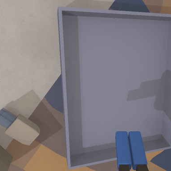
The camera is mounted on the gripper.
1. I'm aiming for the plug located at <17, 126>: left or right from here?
left
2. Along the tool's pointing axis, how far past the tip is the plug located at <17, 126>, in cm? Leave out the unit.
1.6
